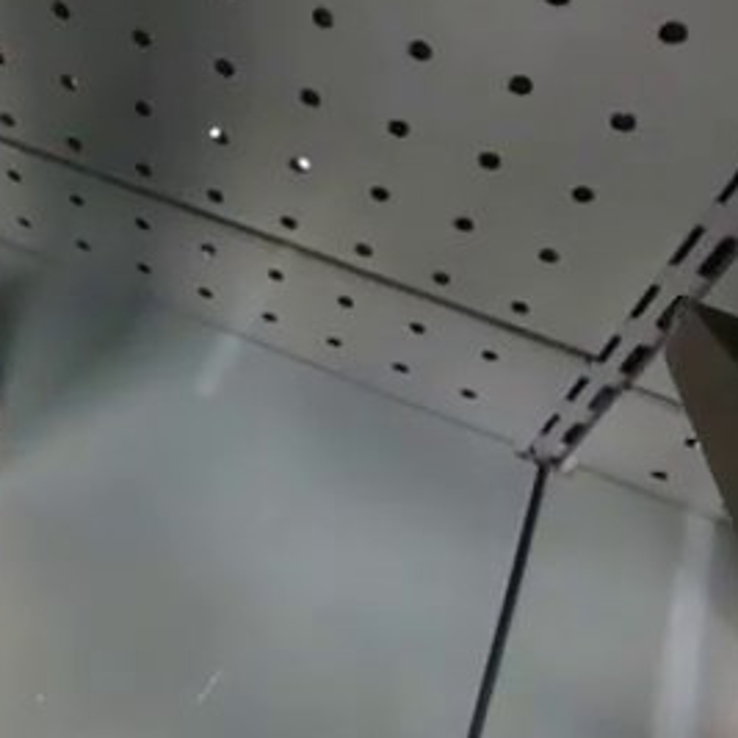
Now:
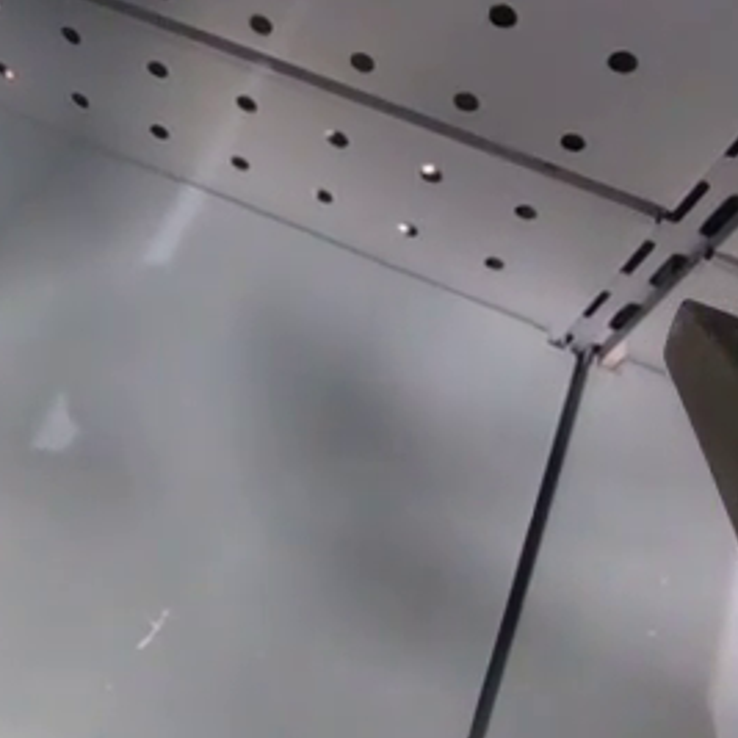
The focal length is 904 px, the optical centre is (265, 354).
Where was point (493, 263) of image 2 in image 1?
[467, 394]
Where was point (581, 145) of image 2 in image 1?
[526, 309]
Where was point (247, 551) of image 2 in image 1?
[280, 624]
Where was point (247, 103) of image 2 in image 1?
[276, 274]
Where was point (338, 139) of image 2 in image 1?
[345, 301]
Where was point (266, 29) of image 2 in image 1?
[293, 224]
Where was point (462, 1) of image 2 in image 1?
[435, 212]
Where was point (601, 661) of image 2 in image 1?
[564, 711]
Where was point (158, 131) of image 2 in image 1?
[205, 292]
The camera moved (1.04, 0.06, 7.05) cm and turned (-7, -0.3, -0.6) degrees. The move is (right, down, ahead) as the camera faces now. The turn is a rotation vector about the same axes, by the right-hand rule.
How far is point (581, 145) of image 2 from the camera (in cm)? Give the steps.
Same point in image 1: (526, 309)
Lens distortion: small
Without the rotation = (526, 309) rotated by (7, 0.3, 0.6) degrees = (536, 200)
Shift in y = 200 − 145 = 55 px
Pixels from centre = 200 − 354 = -154 px
Depth = (focal length × move down − pixels from centre × move ahead) ÷ shift = (904 × 0.06 − (-154) × 7.05) ÷ 55 = (54.24 − (-1085.7)) ÷ 55 = 1139.94 ÷ 55 = 20.7 cm
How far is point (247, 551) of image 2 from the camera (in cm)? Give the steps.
Same point in image 1: (280, 624)
Lens distortion: small
Without the rotation = (280, 624) rotated by (7, 0.3, 0.6) degrees = (282, 508)
Shift in y = 508 − 551 = -43 px
Pixels from centre = 508 − 354 = 154 px
Depth = (focal length × move down − pixels from centre × move ahead) ÷ shift = (904 × 0.06 − 154 × 7.05) ÷ (-43) = (54.24 − 1085.7) ÷ (-43) = -1031.46 ÷ (-43) = 24.0 cm
